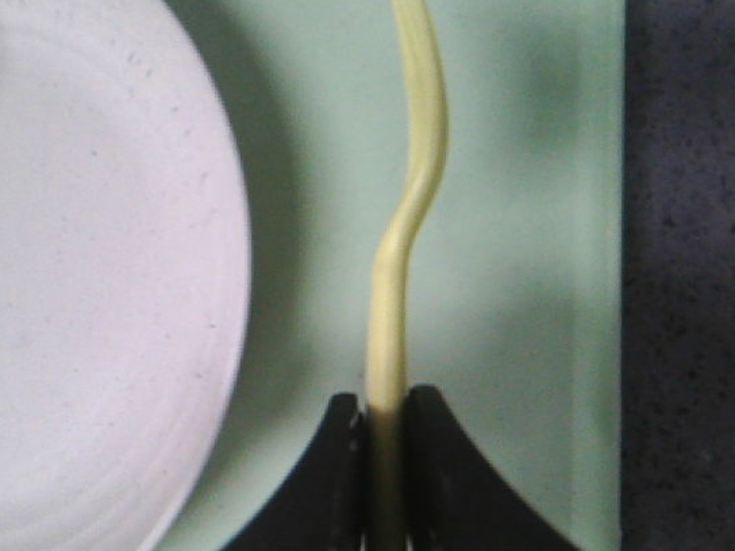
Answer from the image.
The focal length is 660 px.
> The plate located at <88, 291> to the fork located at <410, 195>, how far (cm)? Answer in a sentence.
The distance is about 11.0 cm.
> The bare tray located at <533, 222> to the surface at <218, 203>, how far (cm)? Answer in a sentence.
The distance is about 8.1 cm.
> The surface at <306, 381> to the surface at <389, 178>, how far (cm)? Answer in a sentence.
The distance is about 5.7 cm.
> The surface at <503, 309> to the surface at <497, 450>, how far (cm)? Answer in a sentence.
The distance is about 3.4 cm.
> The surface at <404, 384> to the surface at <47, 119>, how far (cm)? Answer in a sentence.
The distance is about 14.3 cm.
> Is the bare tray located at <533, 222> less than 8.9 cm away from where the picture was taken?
no
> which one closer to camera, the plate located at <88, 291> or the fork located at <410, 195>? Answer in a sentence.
The closer one is the fork.
